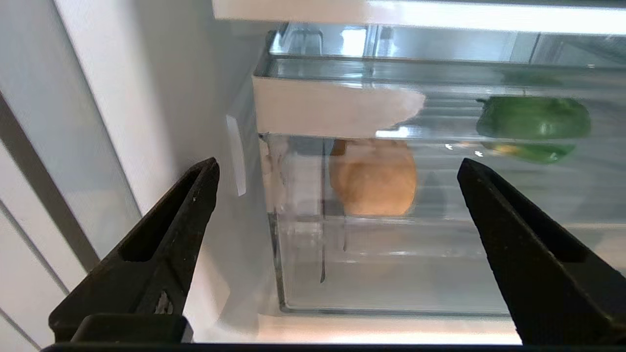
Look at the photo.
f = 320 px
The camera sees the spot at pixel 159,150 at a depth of 11 cm.
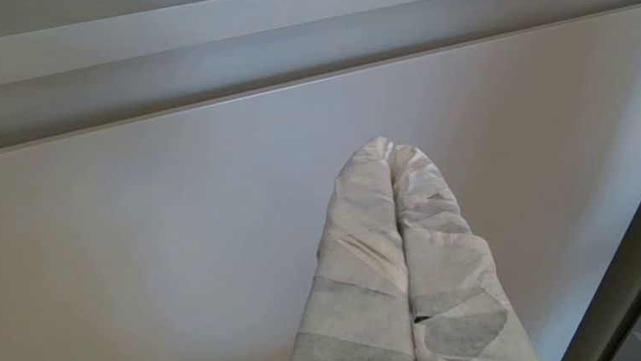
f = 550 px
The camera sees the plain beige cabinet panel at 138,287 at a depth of 31 cm.
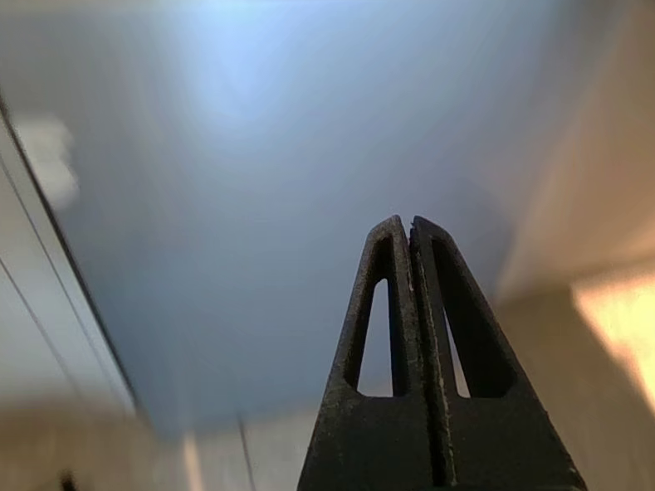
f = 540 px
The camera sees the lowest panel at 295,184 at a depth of 68 cm.
